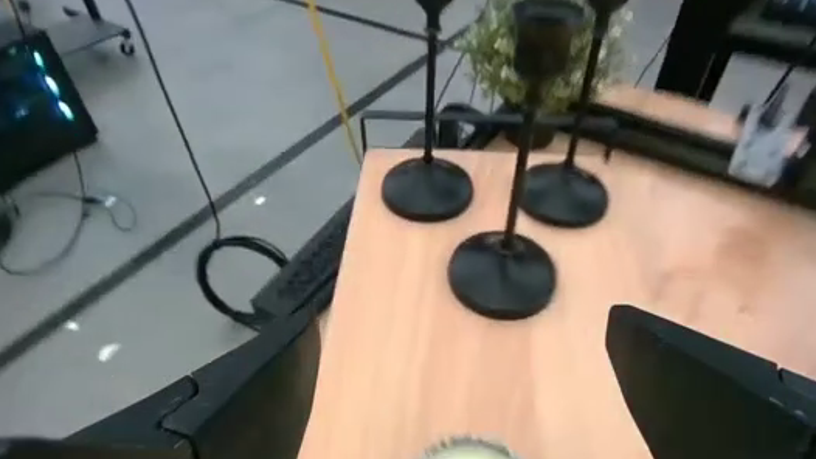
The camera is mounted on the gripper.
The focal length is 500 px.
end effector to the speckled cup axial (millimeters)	71
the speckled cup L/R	right
